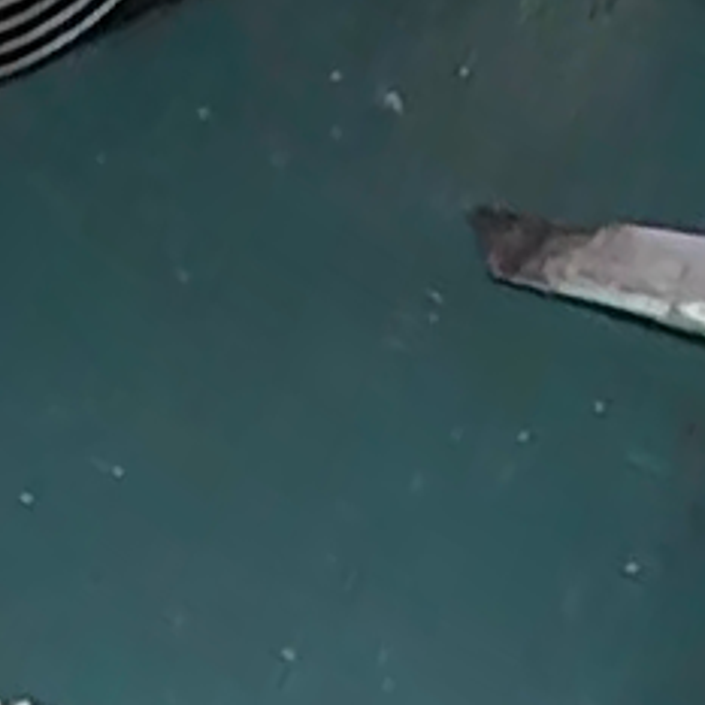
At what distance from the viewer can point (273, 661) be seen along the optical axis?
0.304m

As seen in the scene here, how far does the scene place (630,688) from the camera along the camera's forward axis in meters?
0.305

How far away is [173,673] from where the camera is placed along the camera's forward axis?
302 mm

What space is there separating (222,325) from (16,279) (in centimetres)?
4.4

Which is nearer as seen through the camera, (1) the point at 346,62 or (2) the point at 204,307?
(2) the point at 204,307

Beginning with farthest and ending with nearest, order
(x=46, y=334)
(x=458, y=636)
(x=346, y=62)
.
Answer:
(x=346, y=62) > (x=46, y=334) > (x=458, y=636)

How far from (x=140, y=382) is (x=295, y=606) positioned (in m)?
0.056

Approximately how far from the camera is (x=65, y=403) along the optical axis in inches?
12.97

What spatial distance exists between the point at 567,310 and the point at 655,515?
47 millimetres

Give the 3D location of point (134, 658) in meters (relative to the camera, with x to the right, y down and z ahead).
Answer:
(-0.038, 0.053, 0.302)

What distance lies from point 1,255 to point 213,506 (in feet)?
0.242

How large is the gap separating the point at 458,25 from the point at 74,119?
0.300 feet

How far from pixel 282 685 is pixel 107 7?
0.535 feet

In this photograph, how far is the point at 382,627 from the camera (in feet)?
1.013

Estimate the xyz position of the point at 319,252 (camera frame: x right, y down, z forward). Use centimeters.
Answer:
(-0.7, -2.1, 35.6)

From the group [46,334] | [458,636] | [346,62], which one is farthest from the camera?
[346,62]

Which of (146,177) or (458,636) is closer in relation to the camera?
(458,636)

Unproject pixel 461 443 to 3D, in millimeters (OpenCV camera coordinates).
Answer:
(21, 17, 329)

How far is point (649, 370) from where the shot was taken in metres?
0.338

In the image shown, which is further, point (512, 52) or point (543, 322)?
point (512, 52)

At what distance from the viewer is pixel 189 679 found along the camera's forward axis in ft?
0.987

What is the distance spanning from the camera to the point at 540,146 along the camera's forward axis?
377mm

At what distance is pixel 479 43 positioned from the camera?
39.0cm
